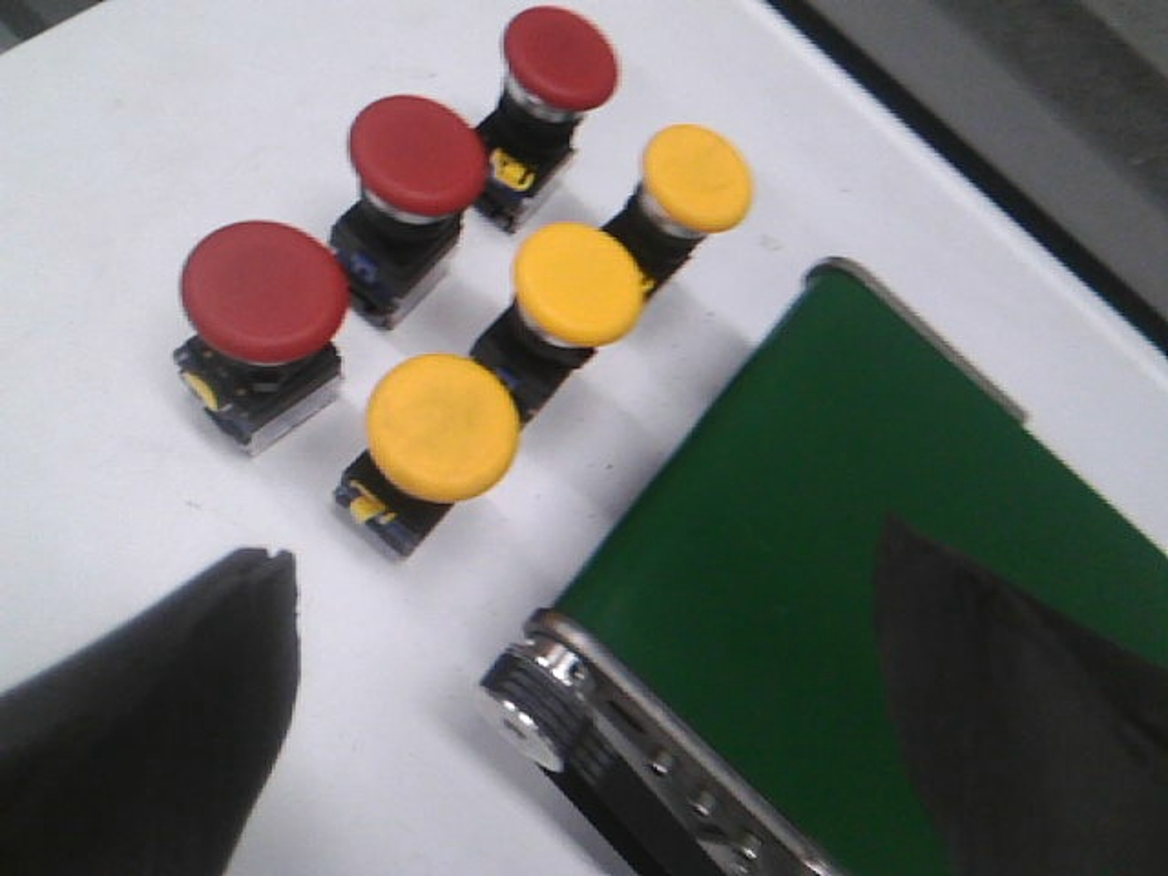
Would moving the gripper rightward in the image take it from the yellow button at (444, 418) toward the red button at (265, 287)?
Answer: no
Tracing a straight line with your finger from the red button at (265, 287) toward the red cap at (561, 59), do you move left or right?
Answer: right
